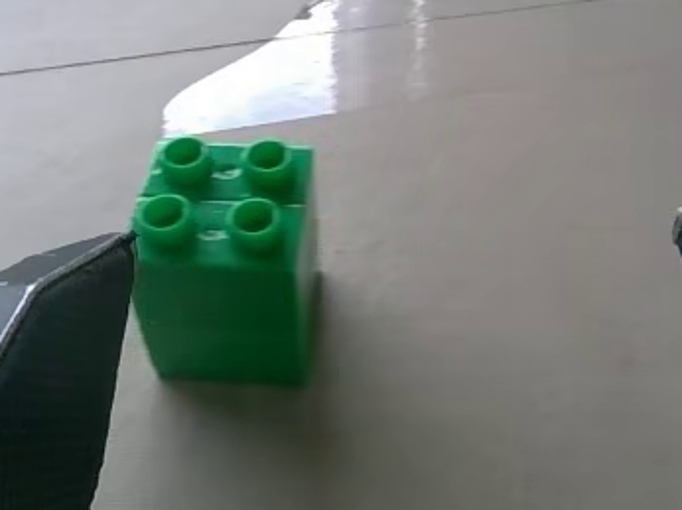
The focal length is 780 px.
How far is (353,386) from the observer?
159mm

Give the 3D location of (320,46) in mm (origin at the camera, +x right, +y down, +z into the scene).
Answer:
(-7, -70, 254)

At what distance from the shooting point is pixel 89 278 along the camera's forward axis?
0.085 m

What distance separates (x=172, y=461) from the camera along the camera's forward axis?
0.487 feet

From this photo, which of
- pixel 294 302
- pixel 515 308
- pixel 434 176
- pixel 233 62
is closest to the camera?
pixel 294 302

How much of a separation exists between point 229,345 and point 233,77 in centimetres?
11.6

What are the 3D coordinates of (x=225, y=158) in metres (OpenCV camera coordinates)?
(-0.023, -0.020, 0.156)

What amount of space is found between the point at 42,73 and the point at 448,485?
185mm

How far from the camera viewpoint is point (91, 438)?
84mm

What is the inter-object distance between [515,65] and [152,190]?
139 mm

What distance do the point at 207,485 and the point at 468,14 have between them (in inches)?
7.41

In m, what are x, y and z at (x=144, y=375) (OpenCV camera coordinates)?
(-0.041, 0.025, 0.164)

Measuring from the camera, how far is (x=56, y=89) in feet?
0.789

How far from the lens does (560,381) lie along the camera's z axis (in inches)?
6.15

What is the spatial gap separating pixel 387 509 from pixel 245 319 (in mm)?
43

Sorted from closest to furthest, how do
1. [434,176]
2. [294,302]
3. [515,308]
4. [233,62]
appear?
1. [294,302]
2. [515,308]
3. [434,176]
4. [233,62]

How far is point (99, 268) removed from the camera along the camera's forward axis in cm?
8.9

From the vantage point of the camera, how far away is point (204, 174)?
151mm

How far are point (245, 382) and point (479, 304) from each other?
5.4 cm

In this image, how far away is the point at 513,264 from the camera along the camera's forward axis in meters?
0.182

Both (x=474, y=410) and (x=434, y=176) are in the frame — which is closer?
(x=474, y=410)

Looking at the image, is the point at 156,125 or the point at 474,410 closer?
the point at 474,410

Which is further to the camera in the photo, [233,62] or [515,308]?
[233,62]
